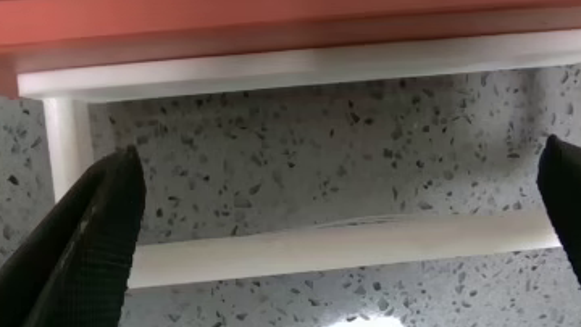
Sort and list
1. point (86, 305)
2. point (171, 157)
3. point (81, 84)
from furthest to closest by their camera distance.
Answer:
1. point (171, 157)
2. point (81, 84)
3. point (86, 305)

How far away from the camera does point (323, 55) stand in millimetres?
116

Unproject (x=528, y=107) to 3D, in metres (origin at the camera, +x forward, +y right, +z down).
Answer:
(0.176, 0.081, -0.019)

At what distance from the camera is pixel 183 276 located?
13.0 centimetres

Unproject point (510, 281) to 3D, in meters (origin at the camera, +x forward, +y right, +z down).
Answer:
(0.177, 0.076, 0.041)

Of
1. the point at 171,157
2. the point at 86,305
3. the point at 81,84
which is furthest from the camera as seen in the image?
the point at 171,157

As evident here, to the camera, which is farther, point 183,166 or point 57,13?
point 183,166

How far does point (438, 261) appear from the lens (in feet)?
0.578

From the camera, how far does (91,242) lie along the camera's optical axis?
8.9cm

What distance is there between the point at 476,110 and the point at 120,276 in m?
0.127

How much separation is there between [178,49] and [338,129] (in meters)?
0.080

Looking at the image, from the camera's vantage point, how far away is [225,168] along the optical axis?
0.174 meters

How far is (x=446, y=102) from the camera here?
0.574 feet

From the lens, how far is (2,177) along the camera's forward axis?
172mm

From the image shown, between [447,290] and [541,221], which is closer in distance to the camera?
[541,221]

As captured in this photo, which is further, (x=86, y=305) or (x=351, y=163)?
(x=351, y=163)

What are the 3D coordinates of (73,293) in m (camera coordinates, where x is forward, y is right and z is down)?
(0.082, -0.034, 0.021)

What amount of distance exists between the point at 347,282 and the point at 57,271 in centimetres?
11.2

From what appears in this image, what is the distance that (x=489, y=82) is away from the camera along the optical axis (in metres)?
0.175

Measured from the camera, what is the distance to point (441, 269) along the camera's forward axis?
176mm

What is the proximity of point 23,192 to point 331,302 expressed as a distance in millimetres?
108

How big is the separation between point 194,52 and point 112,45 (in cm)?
1.7

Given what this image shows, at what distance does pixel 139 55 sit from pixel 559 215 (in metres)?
0.093
